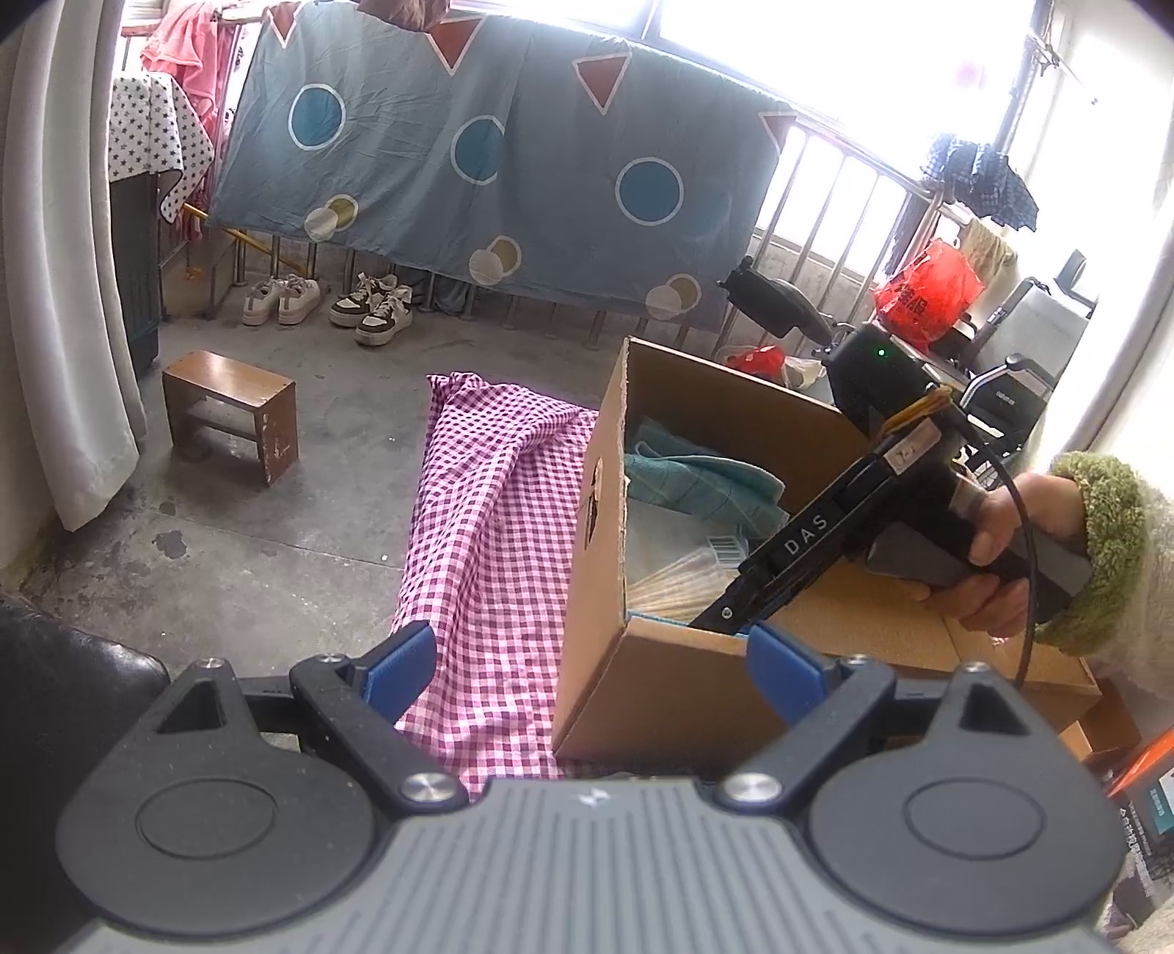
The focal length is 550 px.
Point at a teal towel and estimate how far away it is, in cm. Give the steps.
Position in the image: (670, 472)
Endpoints: (693, 515), (719, 455)
Span in the image = √((719 - 693)² + (515 - 455)²) = 65 px
Real span ≈ 4.9 cm
Distance from the camera = focal length × real span / span in the image = 550 × 4.9 / 65 = 41.5 cm
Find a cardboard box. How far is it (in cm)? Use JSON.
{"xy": [650, 693], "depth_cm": 21.8}
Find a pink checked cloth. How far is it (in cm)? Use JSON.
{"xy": [486, 571], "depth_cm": 35.1}
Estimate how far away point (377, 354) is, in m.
1.442
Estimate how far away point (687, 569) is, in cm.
36.8
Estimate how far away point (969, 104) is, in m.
1.329
